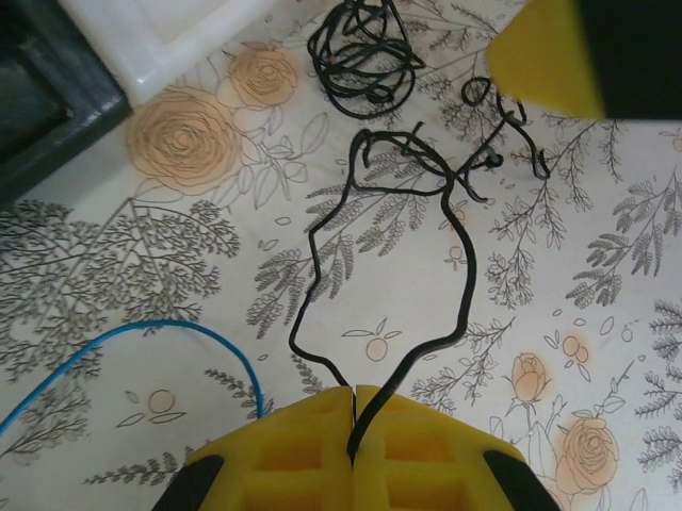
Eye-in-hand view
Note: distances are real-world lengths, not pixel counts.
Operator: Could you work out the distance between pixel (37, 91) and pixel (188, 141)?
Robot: 2.1 inches
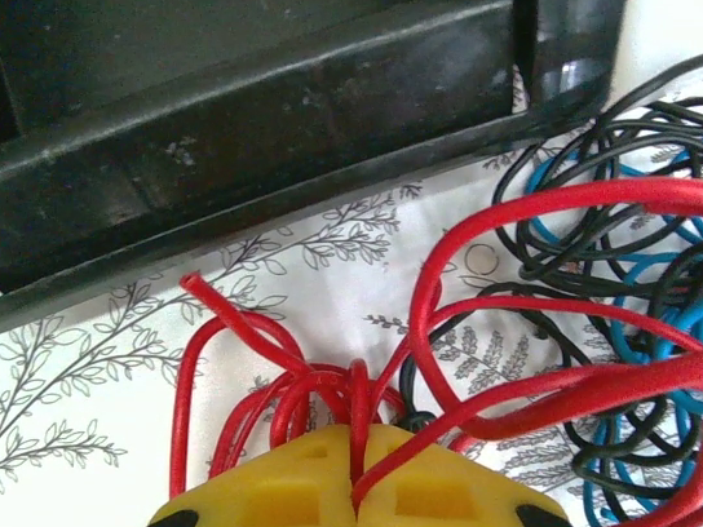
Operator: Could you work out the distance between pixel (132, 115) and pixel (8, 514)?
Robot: 3.7 inches
